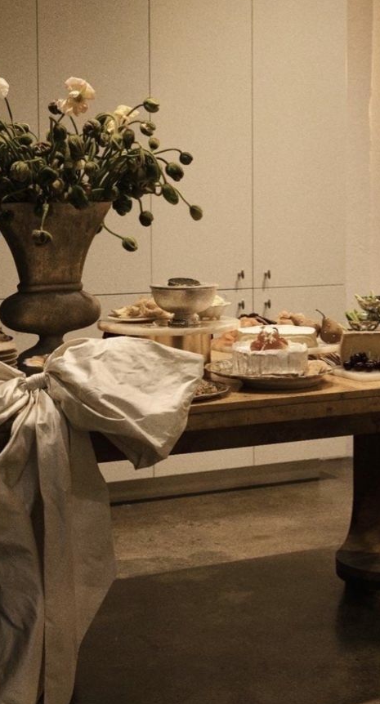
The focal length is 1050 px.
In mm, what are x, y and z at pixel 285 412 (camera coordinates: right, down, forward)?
(227, 142, 2492)

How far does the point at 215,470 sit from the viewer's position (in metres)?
4.99

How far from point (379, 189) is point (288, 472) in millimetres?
1568

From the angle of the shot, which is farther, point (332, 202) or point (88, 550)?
point (332, 202)

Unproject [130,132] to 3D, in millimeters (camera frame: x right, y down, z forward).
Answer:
(-147, -541, 2570)

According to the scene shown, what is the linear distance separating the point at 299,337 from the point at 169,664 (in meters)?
1.01

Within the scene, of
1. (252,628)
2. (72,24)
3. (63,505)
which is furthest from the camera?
(72,24)

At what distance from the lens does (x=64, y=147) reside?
2509mm

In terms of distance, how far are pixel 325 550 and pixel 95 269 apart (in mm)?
1571

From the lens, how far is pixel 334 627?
128 inches

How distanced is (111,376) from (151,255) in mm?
2434

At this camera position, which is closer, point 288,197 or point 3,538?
point 3,538

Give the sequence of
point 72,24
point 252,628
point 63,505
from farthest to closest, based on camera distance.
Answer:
point 72,24 > point 252,628 > point 63,505

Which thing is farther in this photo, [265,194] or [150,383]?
[265,194]

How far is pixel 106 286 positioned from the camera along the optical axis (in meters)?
4.64

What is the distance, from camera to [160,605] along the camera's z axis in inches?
137

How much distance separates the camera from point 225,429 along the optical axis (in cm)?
252

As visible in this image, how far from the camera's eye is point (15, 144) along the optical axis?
250cm

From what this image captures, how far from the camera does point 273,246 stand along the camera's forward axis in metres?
4.95

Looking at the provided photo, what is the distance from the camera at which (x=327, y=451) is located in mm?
5359

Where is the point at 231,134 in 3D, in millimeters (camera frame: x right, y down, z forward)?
(193, -1007, 4824)

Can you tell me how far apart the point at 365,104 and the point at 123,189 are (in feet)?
10.3

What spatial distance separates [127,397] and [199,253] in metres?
2.59
